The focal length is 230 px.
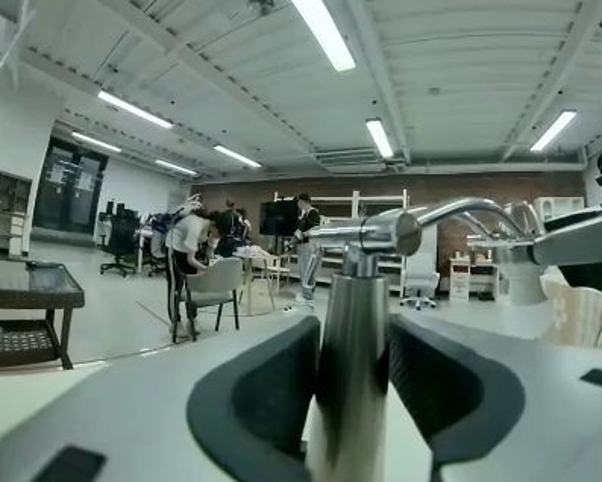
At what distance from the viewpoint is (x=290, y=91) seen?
2673 millimetres

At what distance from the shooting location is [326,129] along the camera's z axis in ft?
12.06

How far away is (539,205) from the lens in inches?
110.65

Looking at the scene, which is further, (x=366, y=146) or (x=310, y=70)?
(x=366, y=146)

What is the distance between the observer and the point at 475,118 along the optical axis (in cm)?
243.3

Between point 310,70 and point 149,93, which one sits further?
point 149,93

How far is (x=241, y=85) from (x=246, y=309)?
2908 mm

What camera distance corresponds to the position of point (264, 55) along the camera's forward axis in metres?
2.02

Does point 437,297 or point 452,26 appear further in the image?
point 437,297

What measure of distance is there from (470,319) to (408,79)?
3.22m

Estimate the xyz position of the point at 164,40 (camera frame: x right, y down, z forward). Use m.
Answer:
(-1.516, -1.920, 1.684)

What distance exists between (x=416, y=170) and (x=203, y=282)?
4.20 m

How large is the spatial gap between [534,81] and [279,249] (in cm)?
509.5

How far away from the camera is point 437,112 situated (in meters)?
2.54

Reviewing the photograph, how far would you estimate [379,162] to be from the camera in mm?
4219

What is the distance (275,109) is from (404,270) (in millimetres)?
3333

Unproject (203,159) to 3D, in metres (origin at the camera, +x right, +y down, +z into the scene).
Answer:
(-2.416, -1.884, 5.294)

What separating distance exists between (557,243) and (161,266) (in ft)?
18.07

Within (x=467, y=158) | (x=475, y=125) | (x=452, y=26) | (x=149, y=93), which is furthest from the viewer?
(x=467, y=158)

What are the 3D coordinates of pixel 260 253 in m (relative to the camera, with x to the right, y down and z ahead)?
(-0.522, 0.168, 2.988)

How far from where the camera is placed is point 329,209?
15.991 feet

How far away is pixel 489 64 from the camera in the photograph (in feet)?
4.59

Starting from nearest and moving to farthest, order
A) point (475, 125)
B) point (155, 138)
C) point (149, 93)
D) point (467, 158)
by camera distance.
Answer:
point (475, 125) → point (149, 93) → point (467, 158) → point (155, 138)
